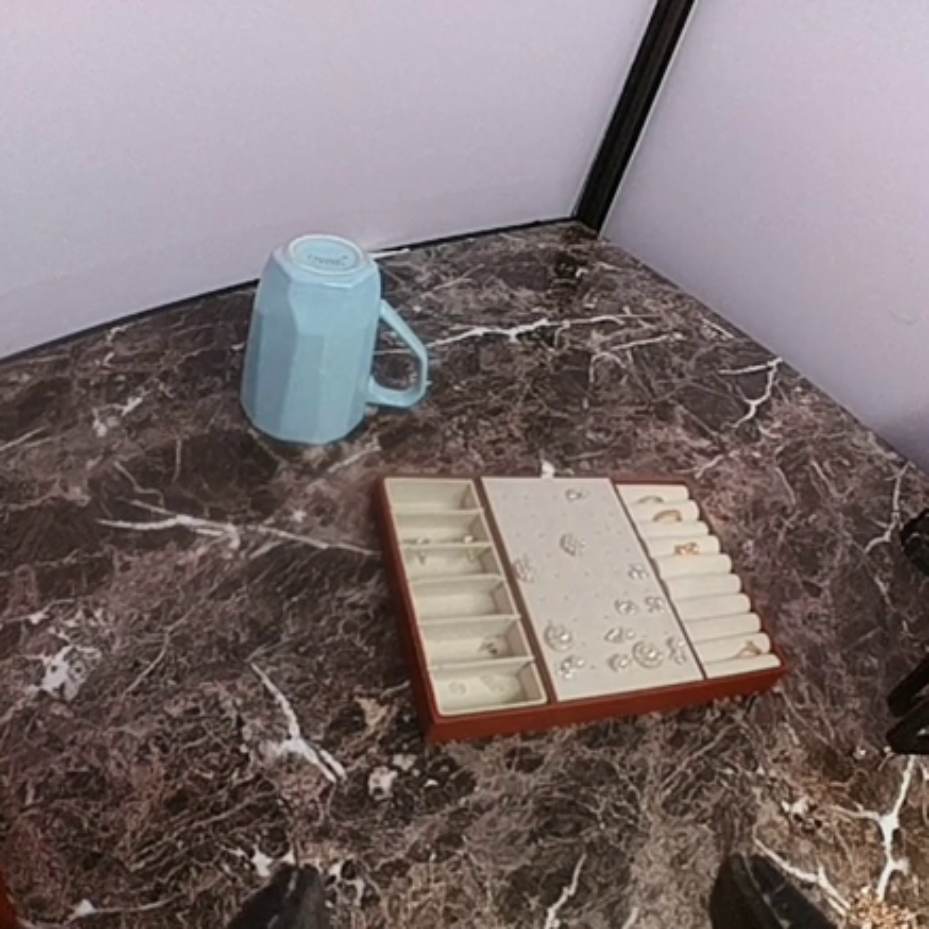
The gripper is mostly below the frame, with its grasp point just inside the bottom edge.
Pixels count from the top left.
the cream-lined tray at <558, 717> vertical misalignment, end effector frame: Down 143 millimetres.
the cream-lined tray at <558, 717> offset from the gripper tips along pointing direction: 213 millimetres.
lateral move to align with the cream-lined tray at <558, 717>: Right 21 millimetres.
